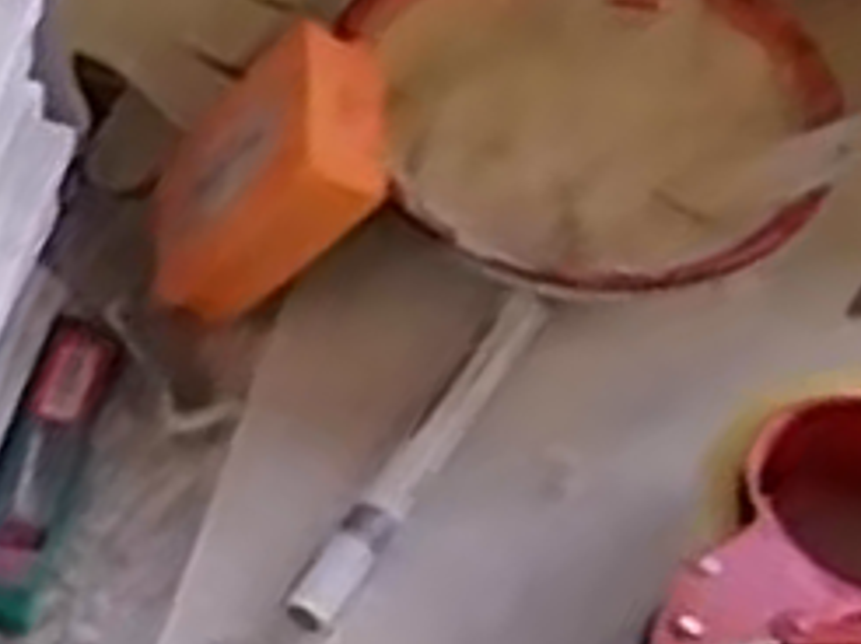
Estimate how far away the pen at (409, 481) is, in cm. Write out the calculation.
Edges: (537, 292), (297, 628)
Physical span across the view ≈ 12.6 cm
Apparent span = √((537 - 297)² + (628 - 292)²) = 413 px
Focal length ≈ 2450 px
Depth = focal length × physical span / apparent span = 2450 × 12.6 / 413 = 74.7 cm
